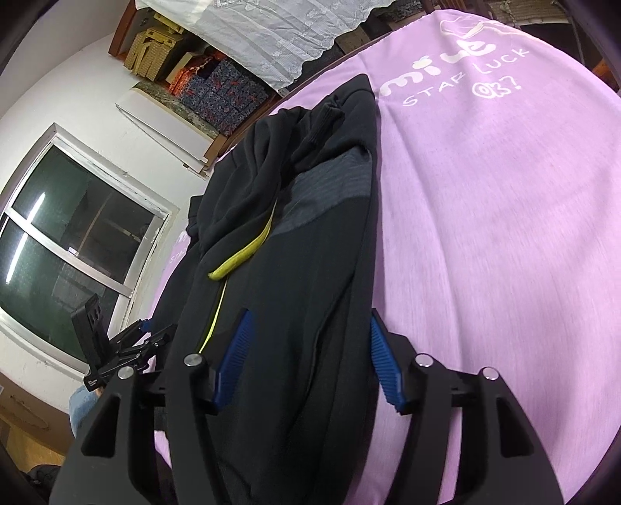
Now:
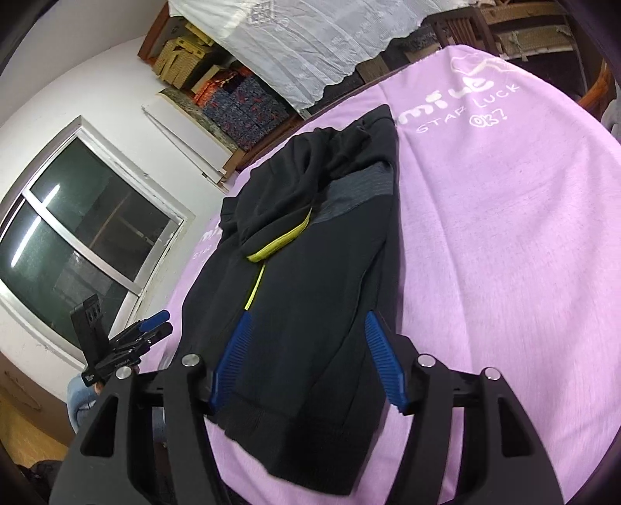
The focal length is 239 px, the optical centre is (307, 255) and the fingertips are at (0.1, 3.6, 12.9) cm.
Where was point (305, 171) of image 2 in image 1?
[261, 167]
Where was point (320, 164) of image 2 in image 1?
[283, 154]
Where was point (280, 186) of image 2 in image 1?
[238, 186]
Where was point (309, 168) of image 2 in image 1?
[265, 162]
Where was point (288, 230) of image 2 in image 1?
[244, 245]
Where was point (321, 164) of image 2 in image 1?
[284, 155]
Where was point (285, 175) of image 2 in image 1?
[244, 171]
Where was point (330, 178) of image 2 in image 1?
[296, 171]
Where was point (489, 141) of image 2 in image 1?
[502, 119]
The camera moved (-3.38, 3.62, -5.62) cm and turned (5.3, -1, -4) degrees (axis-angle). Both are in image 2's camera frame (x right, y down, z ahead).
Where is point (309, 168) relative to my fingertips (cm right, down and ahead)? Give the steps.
Match in image 1: (265, 162)
Lens distortion: small
Corrected for the turn = (265, 162) rotated by (-5.3, 1, 4) degrees = (276, 184)
Disparity in x = 276 - 309 = -33 px
Pixels from centre = 276 - 307 = -31 px
Depth = (focal length * move right - pixels from centre * move ahead) / disparity = (239 * (-3.38) - (-31) * (-5.62)) / (-33) = (-807.82 - 174.22) / (-33) = -982.04 / (-33) = 29.8 cm
Right of the camera ~ 0.3 cm
Down from the camera ~ -11.4 cm
Offset = (right, down, depth) - fingertips = (0.3, -11.4, 29.8) - (0.1, 3.6, 12.9) = (0.2, -15.0, 16.9) cm
Between the fingers? no
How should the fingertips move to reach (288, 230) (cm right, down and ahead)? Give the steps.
Match in image 1: (244, 245)
Lens distortion: small
Corrected for the turn = (244, 245) rotated by (-5.3, 1, 4) degrees = (249, 263)
Disparity in x = 249 - 288 = -39 px
Pixels from centre = 249 - 307 = -58 px
Depth = (focal length * move right - pixels from centre * move ahead) / disparity = (239 * (-3.38) - (-58) * (-5.62)) / (-39) = (-807.82 - 325.96) / (-39) = -1133.78 / (-39) = 29.1 cm
Right of the camera = (x - centre x) * depth / focal length = (288 - 307) * 29.1 / 239 = -2.3 cm
Down from the camera = (y - centre y) * depth / focal length = (230 - 255) * 29.1 / 239 = -3.0 cm
Offset = (right, down, depth) - fingertips = (-2.3, -3.0, 29.1) - (0.1, 3.6, 12.9) = (-2.4, -6.6, 16.2) cm
Between the fingers? no
